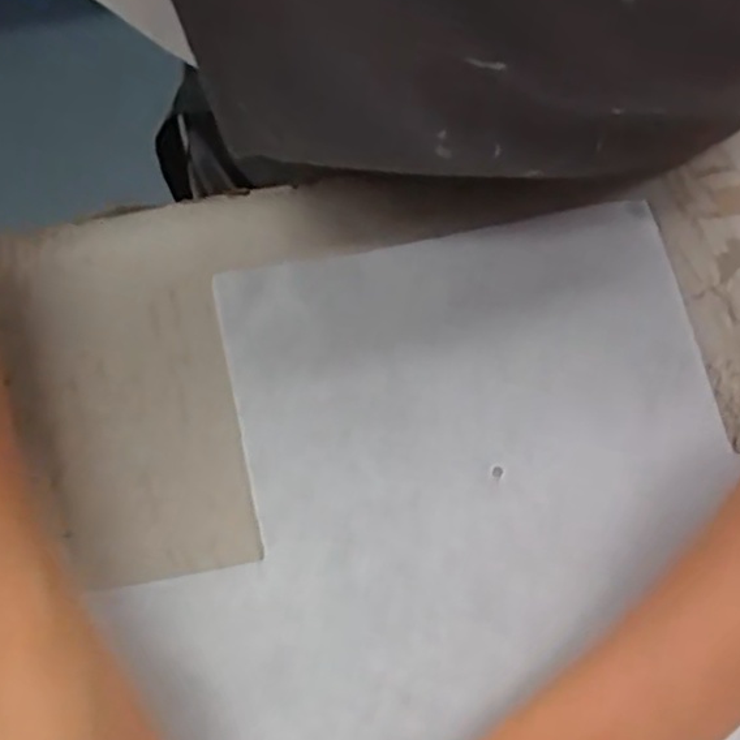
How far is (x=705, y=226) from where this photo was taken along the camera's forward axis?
0.369m

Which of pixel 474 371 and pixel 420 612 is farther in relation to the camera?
pixel 474 371

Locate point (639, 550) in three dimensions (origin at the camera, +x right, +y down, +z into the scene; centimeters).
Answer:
(11.4, 7.7, 30.8)

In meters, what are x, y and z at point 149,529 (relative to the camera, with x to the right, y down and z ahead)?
(-0.090, 0.069, 0.324)

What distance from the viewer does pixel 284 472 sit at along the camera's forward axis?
330 millimetres

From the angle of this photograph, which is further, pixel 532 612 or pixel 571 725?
pixel 532 612

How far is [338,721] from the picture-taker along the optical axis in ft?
0.924

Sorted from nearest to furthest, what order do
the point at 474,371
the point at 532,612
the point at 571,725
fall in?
the point at 571,725
the point at 532,612
the point at 474,371

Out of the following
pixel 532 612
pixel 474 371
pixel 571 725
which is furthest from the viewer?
pixel 474 371

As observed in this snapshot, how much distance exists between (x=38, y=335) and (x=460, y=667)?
0.767 feet

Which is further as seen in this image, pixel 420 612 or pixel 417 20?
pixel 420 612

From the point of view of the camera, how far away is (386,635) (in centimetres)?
29.7

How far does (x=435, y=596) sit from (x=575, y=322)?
0.138 metres

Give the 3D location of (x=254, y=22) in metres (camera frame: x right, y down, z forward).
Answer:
(-0.031, -0.096, 0.245)

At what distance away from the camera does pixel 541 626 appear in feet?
0.976

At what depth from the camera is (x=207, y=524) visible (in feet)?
1.061

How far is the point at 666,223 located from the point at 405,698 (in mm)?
248

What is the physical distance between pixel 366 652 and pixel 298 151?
19.1cm

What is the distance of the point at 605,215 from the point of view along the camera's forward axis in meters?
0.371

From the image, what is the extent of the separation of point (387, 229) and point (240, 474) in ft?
0.459

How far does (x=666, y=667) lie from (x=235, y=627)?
167 millimetres

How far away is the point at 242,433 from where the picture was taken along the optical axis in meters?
0.338

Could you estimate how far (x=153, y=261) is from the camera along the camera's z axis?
37.5 cm
